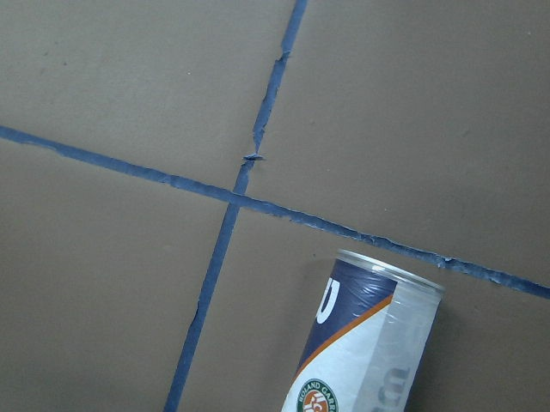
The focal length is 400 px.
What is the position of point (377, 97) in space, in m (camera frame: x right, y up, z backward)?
(0.086, 0.093, -0.335)

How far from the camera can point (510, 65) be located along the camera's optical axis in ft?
1.086

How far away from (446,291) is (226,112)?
0.230 meters

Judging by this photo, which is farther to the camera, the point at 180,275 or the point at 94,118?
the point at 94,118

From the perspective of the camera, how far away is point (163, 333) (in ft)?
1.051

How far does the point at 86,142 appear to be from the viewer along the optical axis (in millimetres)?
347

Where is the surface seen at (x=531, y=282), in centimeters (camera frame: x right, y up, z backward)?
(19.7, -5.7, -30.7)

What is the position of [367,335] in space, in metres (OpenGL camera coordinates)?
(0.060, -0.082, -0.259)

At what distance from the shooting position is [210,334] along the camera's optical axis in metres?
0.318

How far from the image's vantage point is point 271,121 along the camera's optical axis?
0.338 m

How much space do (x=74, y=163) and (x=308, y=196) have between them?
0.668 ft

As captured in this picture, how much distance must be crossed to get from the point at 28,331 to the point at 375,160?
31.9cm

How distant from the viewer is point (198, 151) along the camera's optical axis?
0.339 meters

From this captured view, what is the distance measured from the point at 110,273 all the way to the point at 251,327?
0.409 ft

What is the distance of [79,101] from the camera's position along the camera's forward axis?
35.2 cm

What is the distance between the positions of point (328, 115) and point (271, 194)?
3.25 inches

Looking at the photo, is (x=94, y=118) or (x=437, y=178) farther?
(x=94, y=118)

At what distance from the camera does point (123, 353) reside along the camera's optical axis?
0.320 metres

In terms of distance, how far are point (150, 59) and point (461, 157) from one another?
0.277 m

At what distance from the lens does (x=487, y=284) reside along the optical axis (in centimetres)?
30.9

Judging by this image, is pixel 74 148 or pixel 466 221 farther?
pixel 74 148
